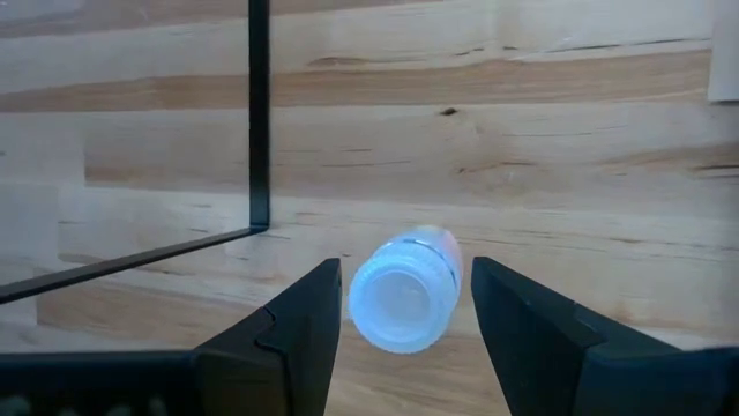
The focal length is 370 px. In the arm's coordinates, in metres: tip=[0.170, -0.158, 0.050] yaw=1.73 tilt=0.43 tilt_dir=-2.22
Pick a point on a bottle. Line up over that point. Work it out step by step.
Bottle: at (404, 292)
Spot straight below the gripper: (414, 271)
Offset right in the picture ≈ -0.003 m
Offset up in the picture ≈ -0.007 m
Picture right, in the arm's axes = (cos(yaw), sin(yaw)) = (cos(1.73), sin(1.73)) = (-0.159, 0.987)
Picture up, in the arm's axes = (-sin(yaw), cos(yaw)) = (-0.987, -0.159)
Move = offset right · picture right + offset up · picture up = -0.003 · (-0.159, 0.987) + (-0.007) · (-0.987, -0.159) = (0.007, -0.002) m
Goal = tip + move = (0.170, -0.158) + (0.007, -0.002) = (0.177, -0.160) m
Distance to move = √(0.007² + (-0.002)²) = 0.007 m
Lined up to begin with (within 0.02 m)? 0.007 < 0.02, so yes
